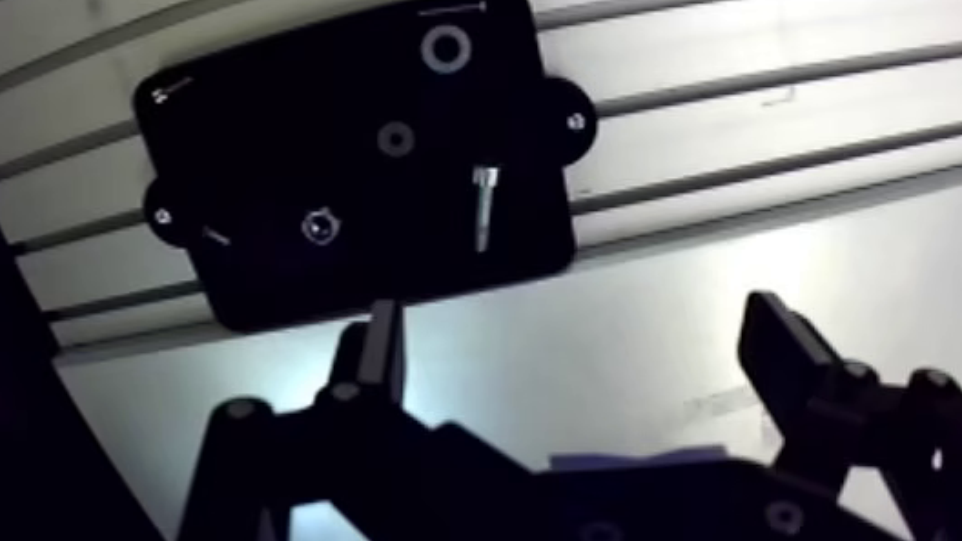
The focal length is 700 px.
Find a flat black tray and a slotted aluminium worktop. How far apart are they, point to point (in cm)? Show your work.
Flat black tray: at (288, 106), depth ~ 33.4 cm
Slotted aluminium worktop: at (817, 88), depth ~ 33.3 cm
Gap in the image plane ~ 27.6 cm
Depth gap = 33.4 - 33.3 = 0.1 cm
Distance = sqrt(gap in the image plane**2 + depth gap**2) = sqrt(27.6**2 + 0.1**2) = 27.6 cm
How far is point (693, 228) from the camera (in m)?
0.369
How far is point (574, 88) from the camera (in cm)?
33.1
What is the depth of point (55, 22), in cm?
31.8
